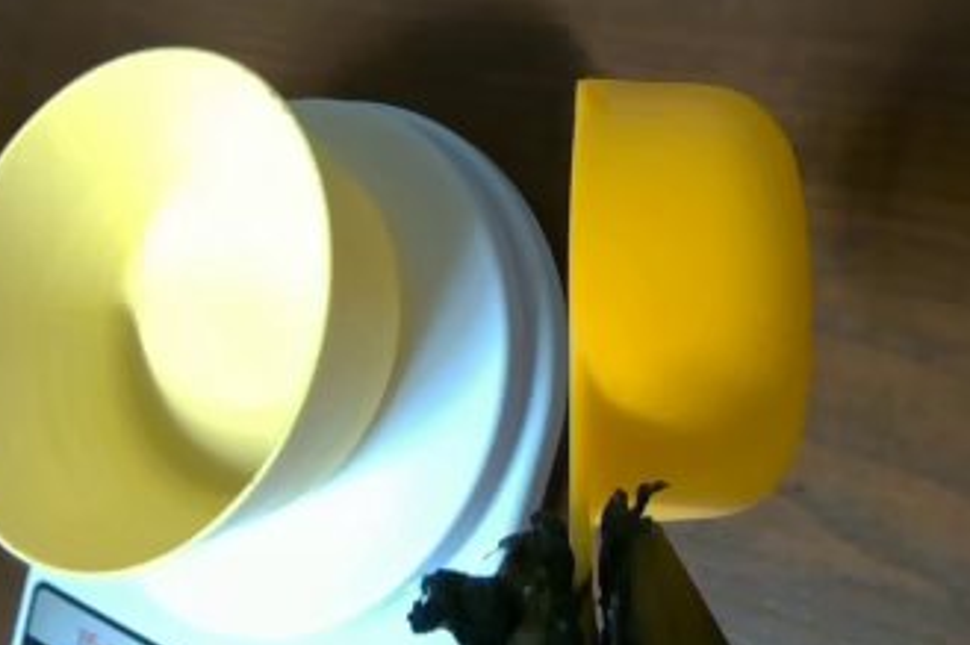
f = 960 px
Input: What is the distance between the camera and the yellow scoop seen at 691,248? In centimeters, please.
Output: About 12.2cm.
